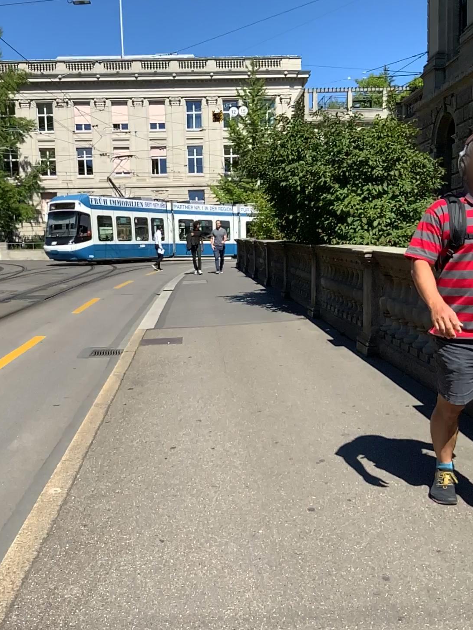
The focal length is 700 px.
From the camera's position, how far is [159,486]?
3616mm

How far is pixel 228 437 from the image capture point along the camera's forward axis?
175 inches

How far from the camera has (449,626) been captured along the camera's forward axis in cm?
227

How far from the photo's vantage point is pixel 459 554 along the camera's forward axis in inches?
108

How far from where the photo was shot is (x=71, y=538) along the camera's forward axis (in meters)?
3.03

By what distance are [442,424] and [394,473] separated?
1.21 feet

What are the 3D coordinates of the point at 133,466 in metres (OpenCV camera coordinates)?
(-0.59, 0.87, 3.91)

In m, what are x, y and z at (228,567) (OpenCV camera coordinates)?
(-0.03, 1.01, 2.72)

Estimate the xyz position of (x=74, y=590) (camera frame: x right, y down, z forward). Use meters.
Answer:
(-0.61, 1.05, 2.57)

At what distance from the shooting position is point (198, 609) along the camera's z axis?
2.41 m

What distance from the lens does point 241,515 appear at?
10.6 feet

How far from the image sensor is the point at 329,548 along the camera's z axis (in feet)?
9.38

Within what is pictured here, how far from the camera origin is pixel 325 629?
2278 mm
